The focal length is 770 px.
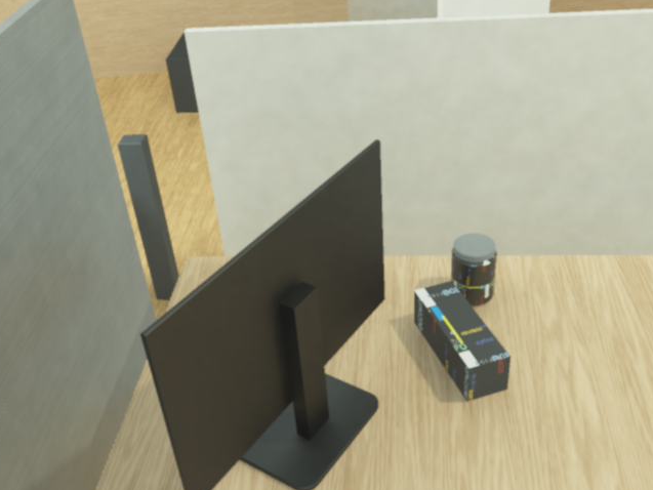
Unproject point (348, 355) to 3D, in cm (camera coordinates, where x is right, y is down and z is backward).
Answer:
(3.8, 19.6, -136.8)

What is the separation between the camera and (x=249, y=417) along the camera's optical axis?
107.9cm

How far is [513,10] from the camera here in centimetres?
234.1

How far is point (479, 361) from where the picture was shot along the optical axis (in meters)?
1.226

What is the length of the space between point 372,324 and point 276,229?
48.4 centimetres

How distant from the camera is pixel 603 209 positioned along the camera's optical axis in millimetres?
1850

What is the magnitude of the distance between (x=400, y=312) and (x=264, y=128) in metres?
0.600

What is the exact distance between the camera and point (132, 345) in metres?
1.628

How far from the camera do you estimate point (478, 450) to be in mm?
1178

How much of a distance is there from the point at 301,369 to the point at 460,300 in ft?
1.214

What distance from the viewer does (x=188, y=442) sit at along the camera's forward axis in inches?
38.11

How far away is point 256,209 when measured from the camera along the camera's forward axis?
6.350 feet

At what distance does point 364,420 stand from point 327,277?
0.250m

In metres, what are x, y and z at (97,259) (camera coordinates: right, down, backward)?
(-0.433, 0.028, -1.450)

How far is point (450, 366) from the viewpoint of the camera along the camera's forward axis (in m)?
1.293

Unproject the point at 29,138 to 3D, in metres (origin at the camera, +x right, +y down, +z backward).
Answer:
(-0.463, -0.165, -1.191)

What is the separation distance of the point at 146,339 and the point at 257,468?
413mm
